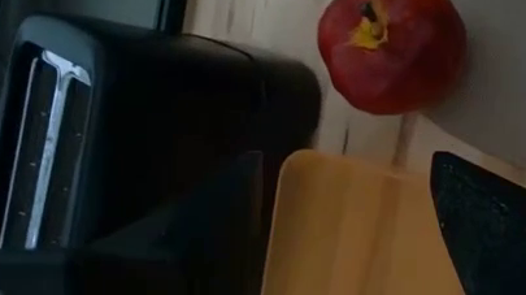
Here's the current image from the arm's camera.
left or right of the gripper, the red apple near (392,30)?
right
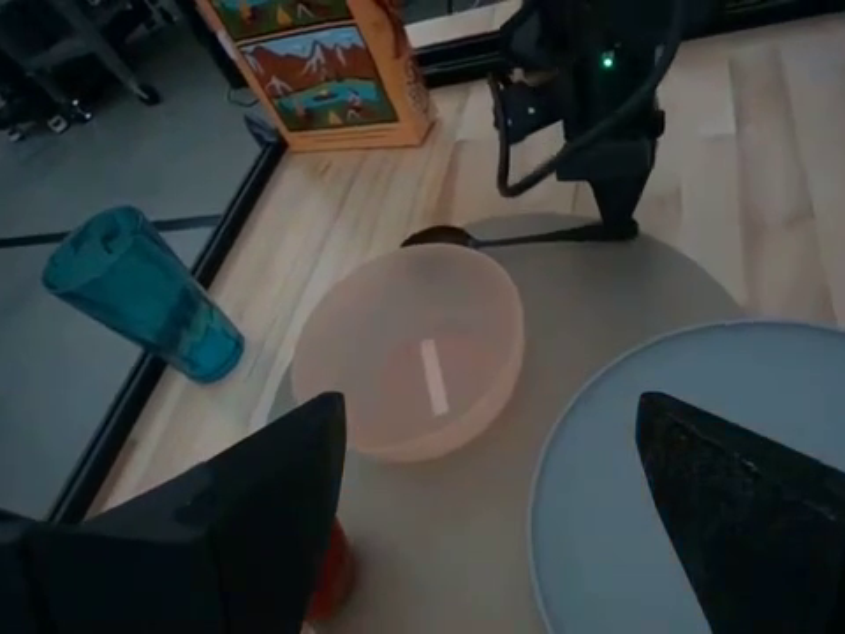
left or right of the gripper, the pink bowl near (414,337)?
left
